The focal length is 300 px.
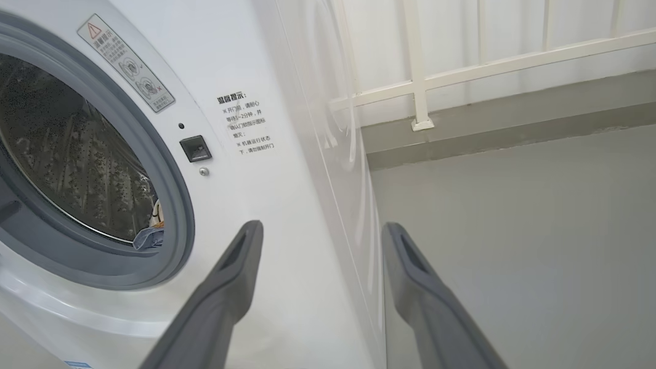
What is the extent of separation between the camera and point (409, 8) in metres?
0.83

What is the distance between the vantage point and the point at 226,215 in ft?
0.95

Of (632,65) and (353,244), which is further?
(632,65)

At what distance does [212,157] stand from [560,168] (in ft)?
2.99

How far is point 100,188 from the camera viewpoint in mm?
540

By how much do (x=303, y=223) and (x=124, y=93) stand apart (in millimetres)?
184

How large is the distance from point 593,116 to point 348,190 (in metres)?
0.93

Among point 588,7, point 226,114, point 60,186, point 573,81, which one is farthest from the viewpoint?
point 573,81

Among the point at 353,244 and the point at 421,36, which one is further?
the point at 421,36

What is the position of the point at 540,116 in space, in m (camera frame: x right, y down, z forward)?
(0.646, -0.207, 0.922)

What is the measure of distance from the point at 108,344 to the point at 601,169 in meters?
1.11

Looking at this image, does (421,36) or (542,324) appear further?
(421,36)

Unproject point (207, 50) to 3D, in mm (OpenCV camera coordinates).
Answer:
(-78, -87, 191)

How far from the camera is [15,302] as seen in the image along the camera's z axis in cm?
40.6

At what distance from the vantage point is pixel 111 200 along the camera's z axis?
544mm

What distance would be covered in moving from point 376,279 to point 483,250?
294mm

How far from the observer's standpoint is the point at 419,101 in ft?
3.17

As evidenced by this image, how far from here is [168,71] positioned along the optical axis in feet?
0.71

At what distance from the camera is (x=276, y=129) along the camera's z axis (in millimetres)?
215

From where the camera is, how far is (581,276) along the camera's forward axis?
0.54 m

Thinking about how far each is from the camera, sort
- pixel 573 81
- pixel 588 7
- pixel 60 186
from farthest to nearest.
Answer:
pixel 573 81
pixel 588 7
pixel 60 186

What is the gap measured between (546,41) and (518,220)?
1.855 feet

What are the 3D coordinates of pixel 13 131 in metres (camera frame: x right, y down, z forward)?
(-0.432, -0.073, 0.377)
